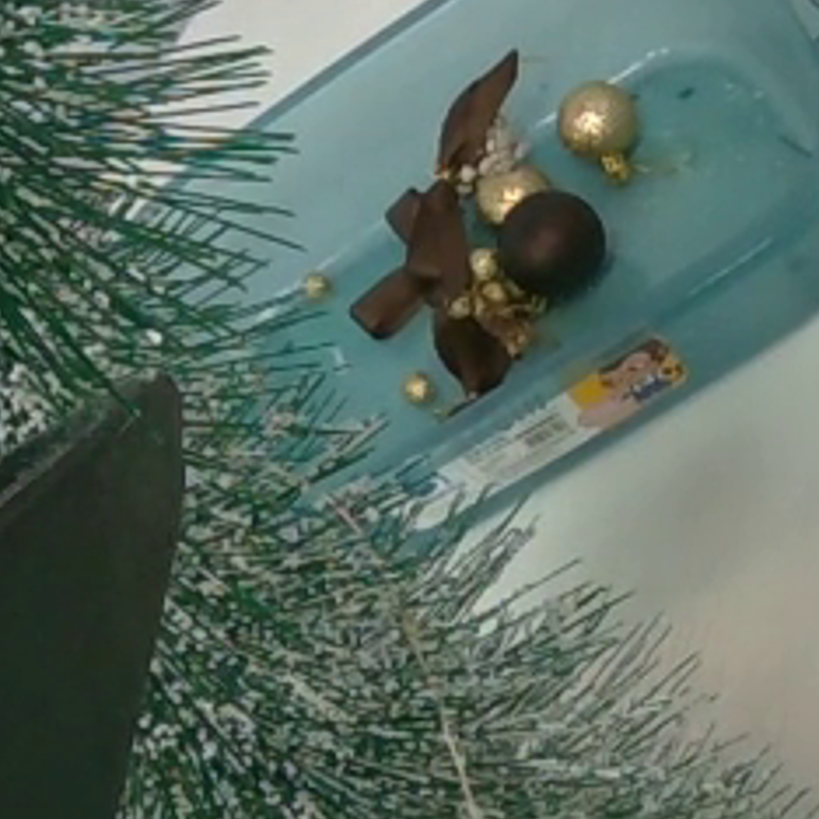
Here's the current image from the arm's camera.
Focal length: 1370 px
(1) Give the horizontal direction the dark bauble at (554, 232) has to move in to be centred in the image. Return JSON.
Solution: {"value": "left"}
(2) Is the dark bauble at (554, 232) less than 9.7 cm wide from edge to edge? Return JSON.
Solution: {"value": true}
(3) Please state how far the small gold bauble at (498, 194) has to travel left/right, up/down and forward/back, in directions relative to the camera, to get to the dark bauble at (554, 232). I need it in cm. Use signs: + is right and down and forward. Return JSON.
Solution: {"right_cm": 2.4, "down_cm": 1.8, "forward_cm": -4.2}
